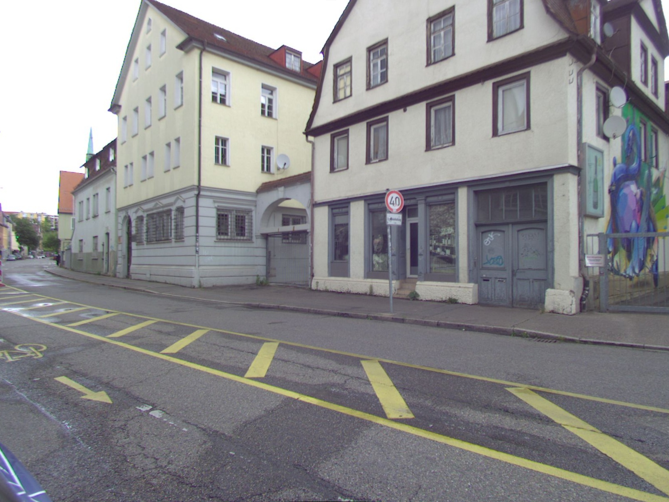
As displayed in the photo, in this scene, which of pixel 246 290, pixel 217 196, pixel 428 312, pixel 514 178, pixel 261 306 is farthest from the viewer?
pixel 217 196

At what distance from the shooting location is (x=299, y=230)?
54.1ft

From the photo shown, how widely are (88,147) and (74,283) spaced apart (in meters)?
8.92

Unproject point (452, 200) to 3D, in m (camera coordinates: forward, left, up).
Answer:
(14.22, -4.03, 1.68)

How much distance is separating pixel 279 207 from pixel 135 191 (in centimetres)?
709

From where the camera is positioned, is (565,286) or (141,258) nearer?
(565,286)

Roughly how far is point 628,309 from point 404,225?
20.5ft

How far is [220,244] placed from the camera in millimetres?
20802

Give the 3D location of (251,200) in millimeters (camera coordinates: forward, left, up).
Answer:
(22374, 4420, 2620)

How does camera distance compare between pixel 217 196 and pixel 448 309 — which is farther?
pixel 217 196

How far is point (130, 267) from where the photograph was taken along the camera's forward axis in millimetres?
19017

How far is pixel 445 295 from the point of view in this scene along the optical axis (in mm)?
12353

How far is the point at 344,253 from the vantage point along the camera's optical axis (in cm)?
1501

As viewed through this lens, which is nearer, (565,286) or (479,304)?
(479,304)

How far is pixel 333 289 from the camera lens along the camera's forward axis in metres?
14.8

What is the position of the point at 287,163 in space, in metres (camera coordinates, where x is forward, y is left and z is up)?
(16.84, 1.88, 3.42)

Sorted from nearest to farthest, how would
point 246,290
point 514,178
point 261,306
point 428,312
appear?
point 428,312 < point 514,178 < point 261,306 < point 246,290

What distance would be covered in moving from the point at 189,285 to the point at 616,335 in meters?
14.3

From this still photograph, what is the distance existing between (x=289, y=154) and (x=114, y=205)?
403 inches

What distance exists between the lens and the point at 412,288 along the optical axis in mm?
12687

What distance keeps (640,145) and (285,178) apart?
1772cm

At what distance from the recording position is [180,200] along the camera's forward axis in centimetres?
1972

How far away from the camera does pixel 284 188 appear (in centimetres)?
1687
